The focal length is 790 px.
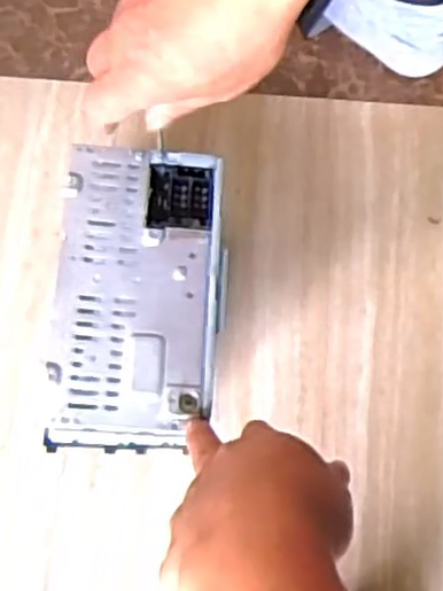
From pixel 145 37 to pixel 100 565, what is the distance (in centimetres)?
45.9

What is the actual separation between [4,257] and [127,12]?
39.1cm

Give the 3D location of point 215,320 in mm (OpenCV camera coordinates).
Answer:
(-4, 15, 513)

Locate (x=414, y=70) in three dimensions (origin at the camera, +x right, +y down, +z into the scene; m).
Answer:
(0.180, -0.208, 0.714)

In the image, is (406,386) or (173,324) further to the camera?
(406,386)

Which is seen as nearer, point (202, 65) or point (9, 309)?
point (202, 65)

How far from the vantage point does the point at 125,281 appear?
1.669 ft

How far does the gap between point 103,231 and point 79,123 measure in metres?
0.268

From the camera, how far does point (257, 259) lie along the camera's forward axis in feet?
2.318

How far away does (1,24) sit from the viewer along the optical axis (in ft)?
2.478

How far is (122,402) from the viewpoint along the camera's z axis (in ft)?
1.629

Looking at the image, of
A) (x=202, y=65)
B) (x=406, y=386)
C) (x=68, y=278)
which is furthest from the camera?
(x=406, y=386)

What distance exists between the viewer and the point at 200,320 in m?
0.511

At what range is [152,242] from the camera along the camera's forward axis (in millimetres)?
514

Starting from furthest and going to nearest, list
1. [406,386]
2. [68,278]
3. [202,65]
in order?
[406,386] → [68,278] → [202,65]

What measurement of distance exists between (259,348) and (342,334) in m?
0.072

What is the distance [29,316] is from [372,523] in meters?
0.334

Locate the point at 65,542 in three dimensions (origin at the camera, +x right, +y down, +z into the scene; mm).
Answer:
(-126, 196, 680)

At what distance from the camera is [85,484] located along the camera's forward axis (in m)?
0.702

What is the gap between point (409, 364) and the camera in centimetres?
68.6

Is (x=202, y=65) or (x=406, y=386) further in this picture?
(x=406, y=386)

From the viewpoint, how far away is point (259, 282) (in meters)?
0.702

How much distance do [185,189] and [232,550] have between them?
0.907 ft
